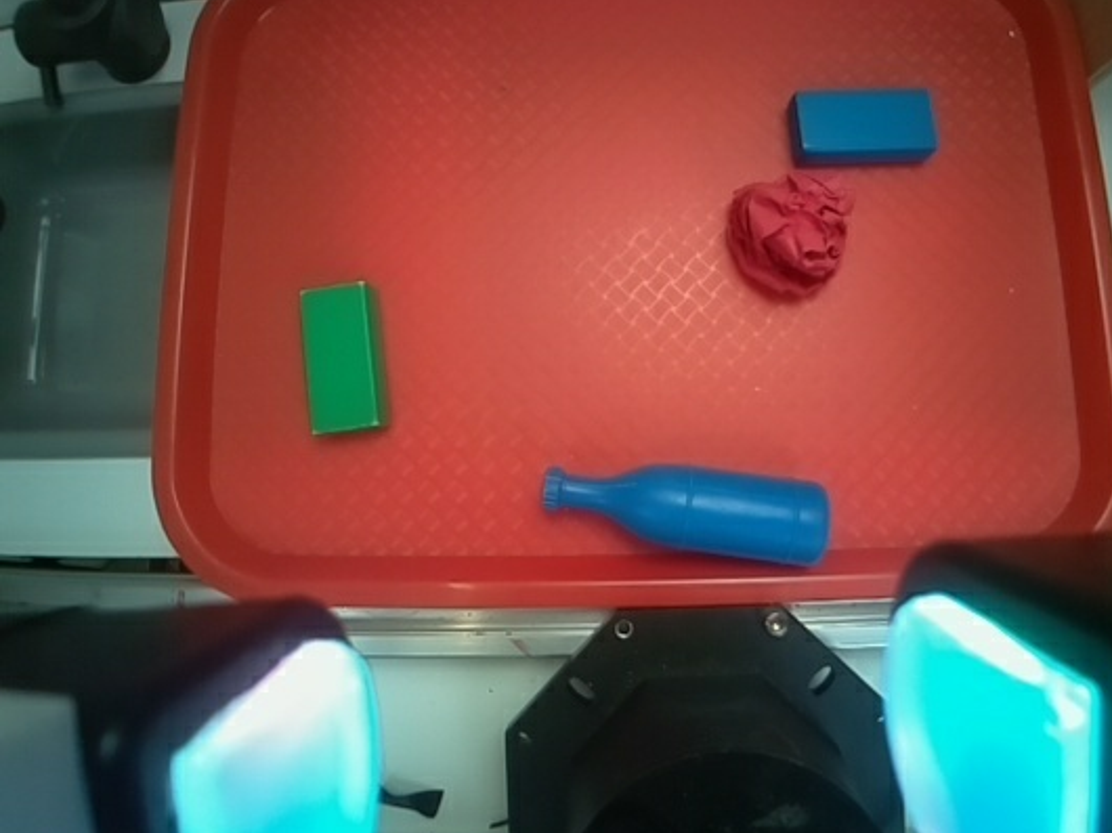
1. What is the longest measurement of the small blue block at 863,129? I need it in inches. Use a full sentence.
Based on the photo, the length of the small blue block at 863,129 is estimated at 2.6 inches.
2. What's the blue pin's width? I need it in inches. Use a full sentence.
Side to side, the width of the blue pin is about 1.3 inches.
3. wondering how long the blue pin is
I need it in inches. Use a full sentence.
The overall length of the blue pin works out to 4.6 inches.
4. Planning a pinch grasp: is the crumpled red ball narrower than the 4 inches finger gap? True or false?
True.
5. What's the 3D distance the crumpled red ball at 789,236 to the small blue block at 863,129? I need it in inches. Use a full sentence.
distance from the crumpled red ball to the small blue block at 863,129 is roughly 2.6 inches
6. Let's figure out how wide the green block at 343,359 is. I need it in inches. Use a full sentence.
The width of the green block at 343,359 is 1.4 inches.
